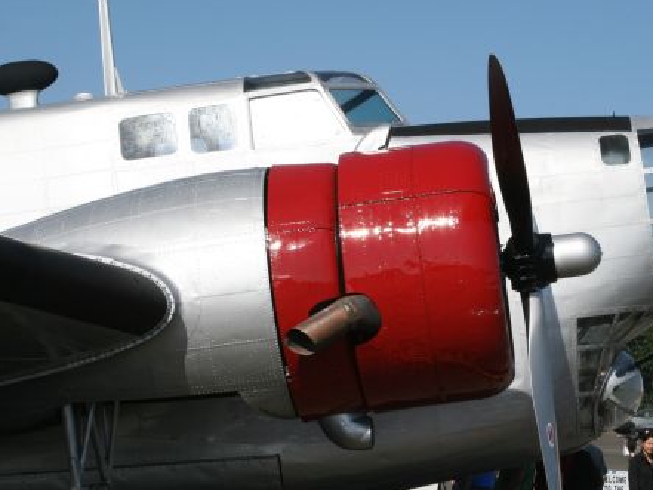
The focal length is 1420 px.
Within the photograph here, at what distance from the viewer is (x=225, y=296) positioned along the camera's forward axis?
7.09 meters

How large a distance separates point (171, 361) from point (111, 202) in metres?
0.97

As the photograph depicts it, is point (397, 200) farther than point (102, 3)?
No

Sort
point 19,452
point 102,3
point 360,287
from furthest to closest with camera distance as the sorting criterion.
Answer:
point 102,3 → point 19,452 → point 360,287

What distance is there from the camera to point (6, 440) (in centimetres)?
844

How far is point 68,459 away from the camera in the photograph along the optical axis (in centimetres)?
752

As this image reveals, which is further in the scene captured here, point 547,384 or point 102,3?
point 102,3

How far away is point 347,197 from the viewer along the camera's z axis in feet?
23.4

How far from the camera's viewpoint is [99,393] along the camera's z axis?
7.42 m

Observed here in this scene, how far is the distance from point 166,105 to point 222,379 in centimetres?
256

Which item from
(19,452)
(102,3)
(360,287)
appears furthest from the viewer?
(102,3)

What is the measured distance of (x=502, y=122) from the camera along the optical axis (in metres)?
7.35

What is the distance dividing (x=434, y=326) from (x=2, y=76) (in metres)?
4.55

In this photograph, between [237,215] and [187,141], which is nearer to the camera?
[237,215]

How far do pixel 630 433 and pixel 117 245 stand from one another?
465 inches

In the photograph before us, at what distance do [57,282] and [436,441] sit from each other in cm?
289

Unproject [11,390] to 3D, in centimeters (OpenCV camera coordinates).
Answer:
(-167, 77, 758)

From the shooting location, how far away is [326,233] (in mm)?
7008

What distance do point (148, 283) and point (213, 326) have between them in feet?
1.27

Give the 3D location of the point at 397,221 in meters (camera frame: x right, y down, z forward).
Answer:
(0.35, -0.12, 6.96)

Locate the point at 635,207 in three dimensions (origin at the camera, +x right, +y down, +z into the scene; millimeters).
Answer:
(1828, -219, 8379)

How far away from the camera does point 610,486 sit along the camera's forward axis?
671 inches

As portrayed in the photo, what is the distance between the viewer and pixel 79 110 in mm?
9200
